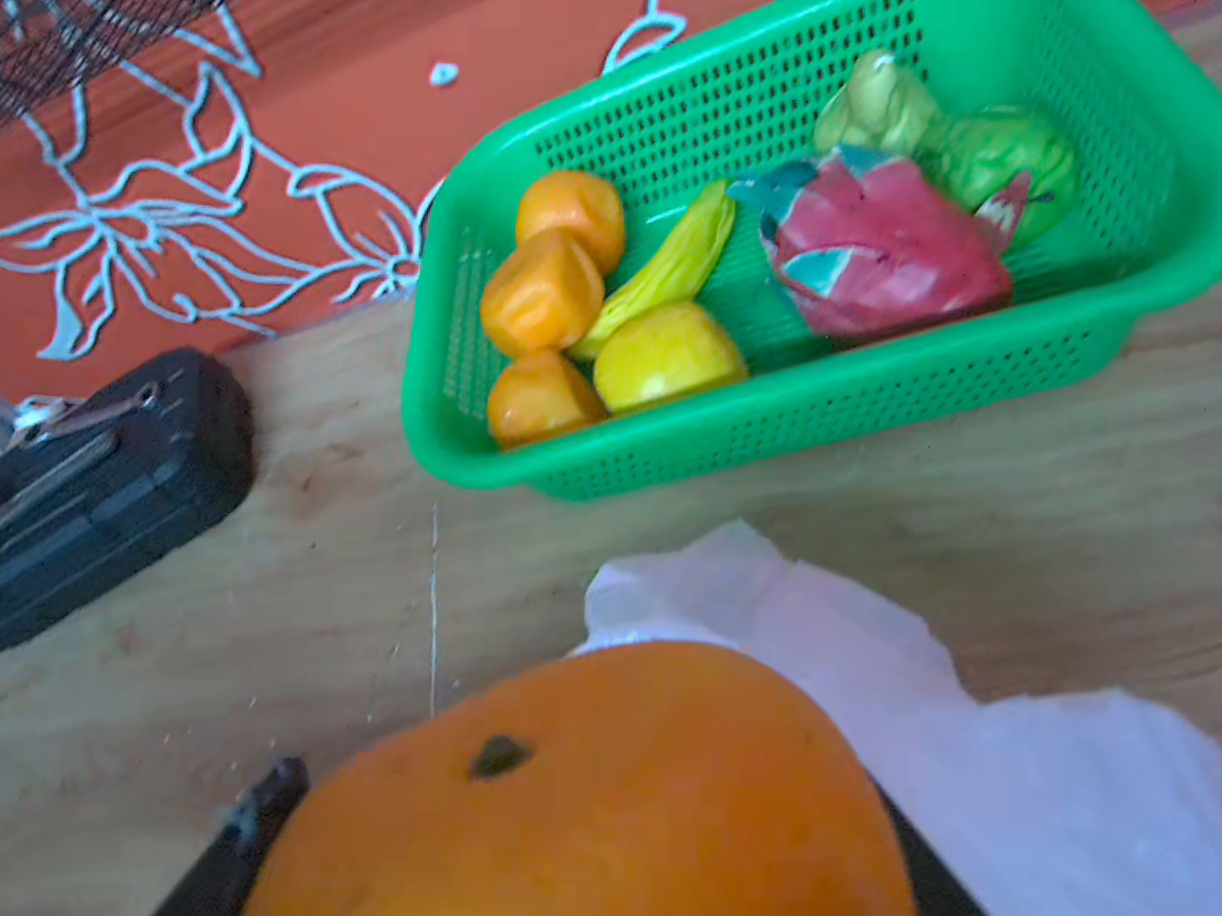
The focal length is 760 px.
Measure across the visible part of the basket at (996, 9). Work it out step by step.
Physical size ≈ 37.6 cm
Edge pixels: (404, 393), (1209, 80)
Size in pixels = √((1209 − 404)² + (393 − 80)²) = 864 px
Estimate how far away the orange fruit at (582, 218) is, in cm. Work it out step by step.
Physical size ≈ 7.1 cm
Edge pixels: (523, 196), (626, 236)
Size in pixels = √((626 − 523)² + (236 − 196)²) = 110 px
Depth = focal length × physical size ÷ size in pixels = 760 × 7.1 ÷ 110 = 49.1 cm
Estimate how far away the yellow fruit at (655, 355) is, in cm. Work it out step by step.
Physical size ≈ 6.8 cm
Edge pixels: (595, 370), (728, 337)
Size in pixels = √((728 − 595)² + (370 − 337)²) = 137 px
Depth = focal length × physical size ÷ size in pixels = 760 × 6.8 ÷ 137 = 37.7 cm
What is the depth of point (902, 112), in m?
0.418
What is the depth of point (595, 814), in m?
0.064
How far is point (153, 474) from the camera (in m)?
0.521
